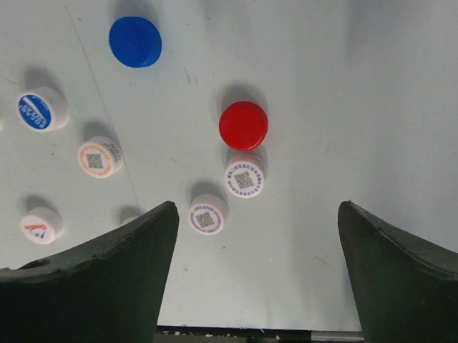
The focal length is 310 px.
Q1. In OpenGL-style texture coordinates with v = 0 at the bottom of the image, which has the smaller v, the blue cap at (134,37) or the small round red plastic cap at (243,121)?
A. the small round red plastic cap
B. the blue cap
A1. A

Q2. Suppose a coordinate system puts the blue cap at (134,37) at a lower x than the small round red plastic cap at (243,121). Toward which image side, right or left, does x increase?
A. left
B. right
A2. B

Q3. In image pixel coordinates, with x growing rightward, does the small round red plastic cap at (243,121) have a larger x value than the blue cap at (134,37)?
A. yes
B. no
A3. A

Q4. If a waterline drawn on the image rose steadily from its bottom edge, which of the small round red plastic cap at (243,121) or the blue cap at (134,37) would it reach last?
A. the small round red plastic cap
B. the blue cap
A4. B

